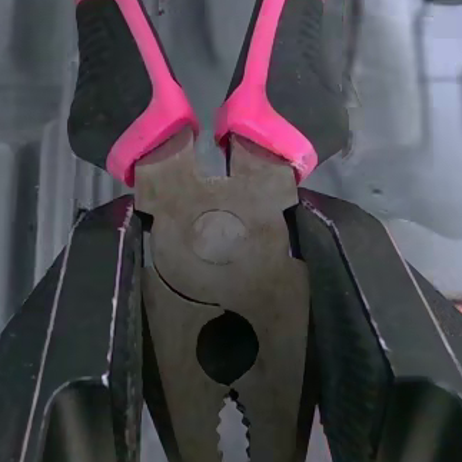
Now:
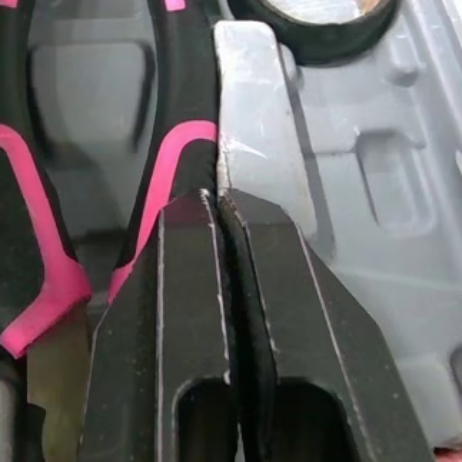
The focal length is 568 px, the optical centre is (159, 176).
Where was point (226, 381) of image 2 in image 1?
on the gripper
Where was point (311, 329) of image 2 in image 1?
on the gripper
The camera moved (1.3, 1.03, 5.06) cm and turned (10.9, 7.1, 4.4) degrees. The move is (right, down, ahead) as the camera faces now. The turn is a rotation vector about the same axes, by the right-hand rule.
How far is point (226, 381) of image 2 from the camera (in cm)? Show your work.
Match in image 1: it moves with the camera, so can't triangulate
Estimated depth ≈ 5.5 cm
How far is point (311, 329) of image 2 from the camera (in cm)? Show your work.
Match in image 1: it moves with the camera, so can't triangulate
Estimated depth ≈ 6.0 cm
